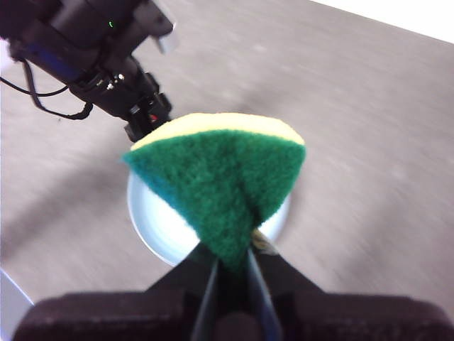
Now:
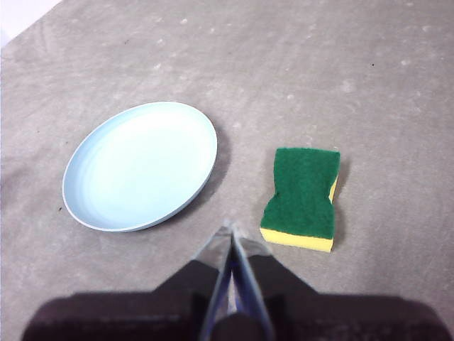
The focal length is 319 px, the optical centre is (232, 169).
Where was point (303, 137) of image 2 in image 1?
[354, 212]
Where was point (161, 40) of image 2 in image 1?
[235, 62]
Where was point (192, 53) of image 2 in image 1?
[263, 88]
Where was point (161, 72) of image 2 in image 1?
[231, 100]
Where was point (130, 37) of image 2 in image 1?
[205, 49]
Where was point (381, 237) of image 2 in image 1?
hidden
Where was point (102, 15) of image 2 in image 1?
[179, 12]
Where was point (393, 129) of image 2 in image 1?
[434, 229]
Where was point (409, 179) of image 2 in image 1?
[437, 282]
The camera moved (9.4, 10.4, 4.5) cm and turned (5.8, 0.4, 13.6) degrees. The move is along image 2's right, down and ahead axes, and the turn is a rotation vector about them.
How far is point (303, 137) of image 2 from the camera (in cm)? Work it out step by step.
In image 1: (354, 212)
Lens distortion: small
Corrected for the turn = (354, 212) rotated by (-5.8, -0.4, -13.6) degrees = (364, 215)
Shift in y = 215 − 137 = 78 px
Pixels from centre = 215 − 169 = 46 px
Depth = (focal length × move down − pixels from centre × move ahead) ÷ shift = (319 × 10.4 − 46 × 4.5) ÷ 78 = (3317.6 − 207) ÷ 78 = 3110.6 ÷ 78 = 39.9 cm
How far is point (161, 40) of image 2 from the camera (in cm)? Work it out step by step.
In image 1: (235, 62)
Lens distortion: small
Corrected for the turn = (235, 62) rotated by (-5.8, -0.4, -13.6) degrees = (212, 99)
Shift in y = 99 − 40 = 59 px
Pixels from centre = 99 − 169 = -70 px
Depth = (focal length × move down − pixels from centre × move ahead) ÷ shift = (319 × 10.4 − (-70) × 4.5) ÷ 59 = (3317.6 − (-315)) ÷ 59 = 3632.6 ÷ 59 = 61.6 cm
